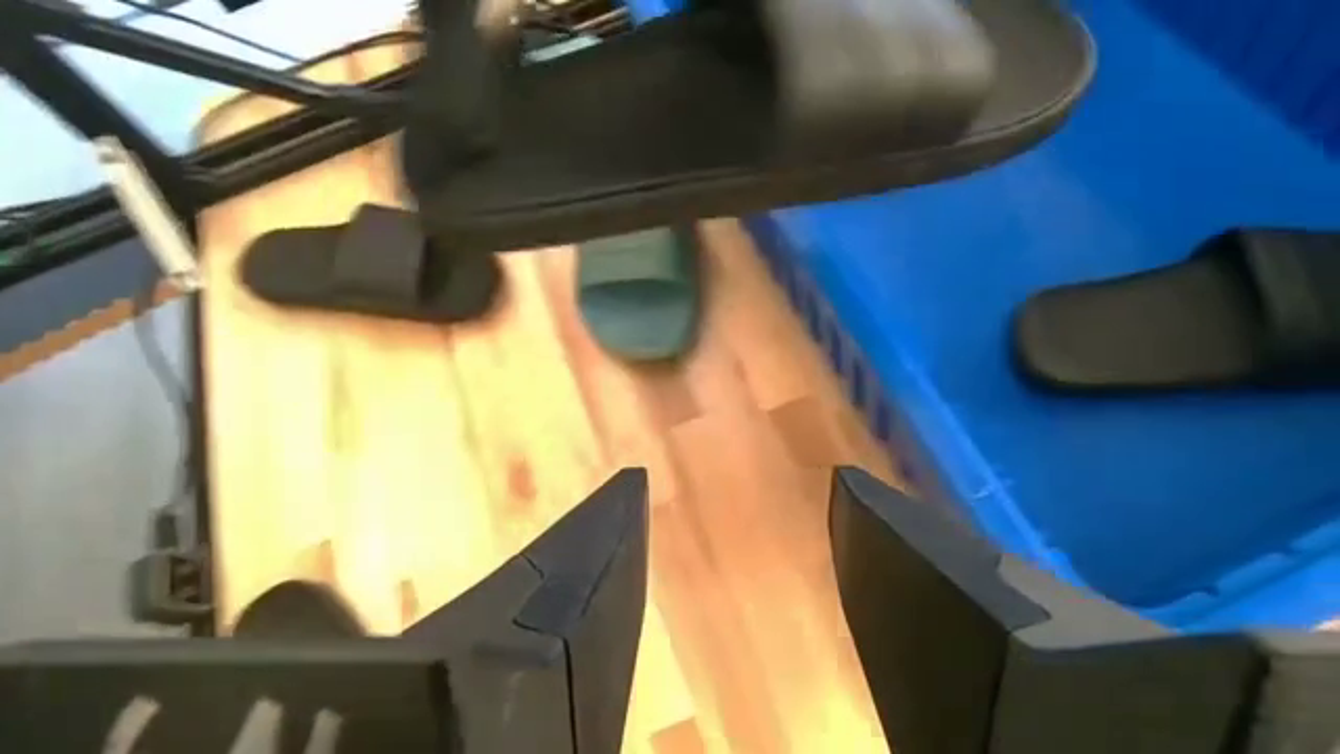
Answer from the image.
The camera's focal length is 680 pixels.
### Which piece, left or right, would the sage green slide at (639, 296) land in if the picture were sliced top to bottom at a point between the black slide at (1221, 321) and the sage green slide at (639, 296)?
Left

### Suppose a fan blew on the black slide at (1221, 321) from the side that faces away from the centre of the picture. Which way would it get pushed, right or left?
Left

